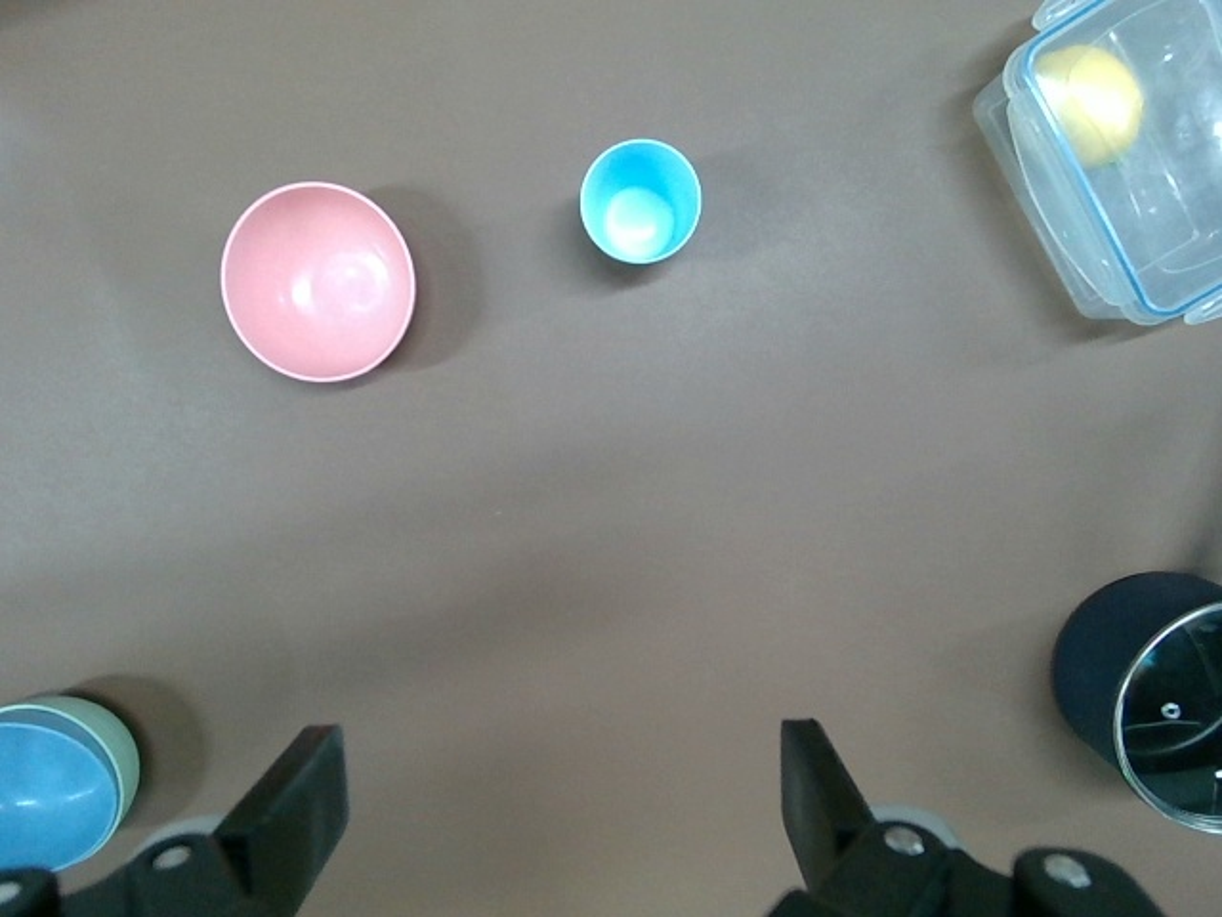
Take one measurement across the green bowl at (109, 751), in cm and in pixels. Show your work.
Real size ≈ 13.1 cm
Opposite edges: (70, 696), (70, 866)
Size in the image = 866 - 696 = 170 px
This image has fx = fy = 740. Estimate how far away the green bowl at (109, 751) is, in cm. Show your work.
Distance from the camera = focal length · real size / size in the image = 740 · 13.1 / 170 = 57.0 cm
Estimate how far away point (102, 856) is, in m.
0.644
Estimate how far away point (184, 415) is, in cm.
57.7
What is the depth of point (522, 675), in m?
0.603
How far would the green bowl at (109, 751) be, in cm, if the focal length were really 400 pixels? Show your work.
Distance from the camera = focal length · real size / size in the image = 400 · 13.1 / 170 = 30.8 cm
